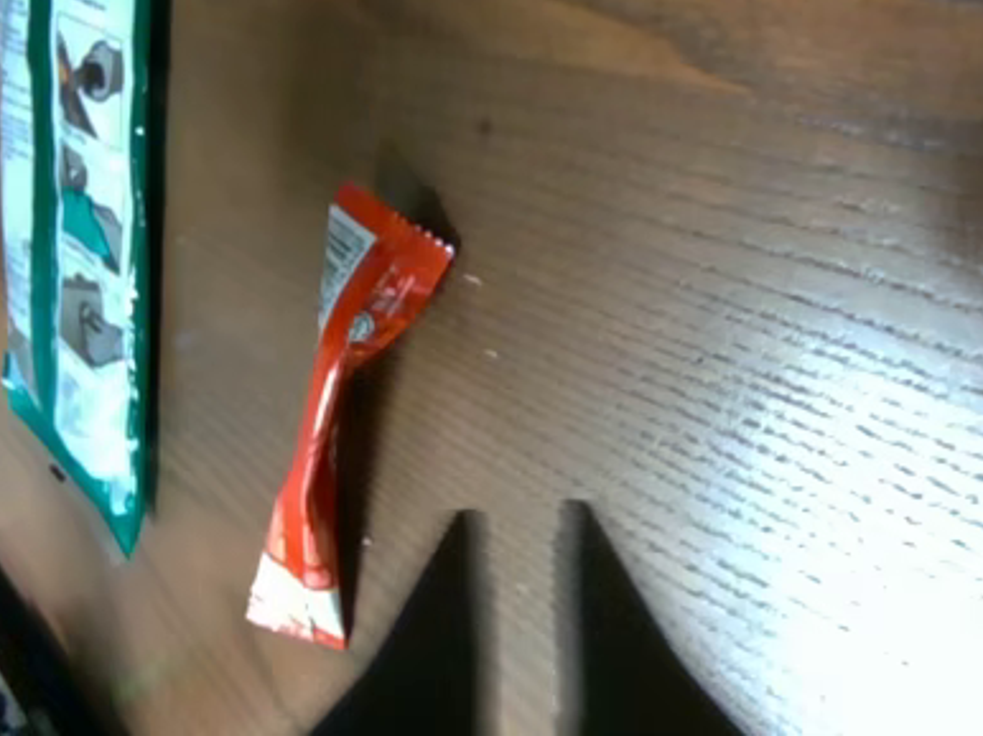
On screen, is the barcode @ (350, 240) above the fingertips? Yes.
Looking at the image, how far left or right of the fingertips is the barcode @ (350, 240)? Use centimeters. Maybe 3.9 centimeters left.
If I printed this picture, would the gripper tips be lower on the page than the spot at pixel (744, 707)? No.
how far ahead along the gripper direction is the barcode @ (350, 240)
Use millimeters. Roughly 115 millimeters.
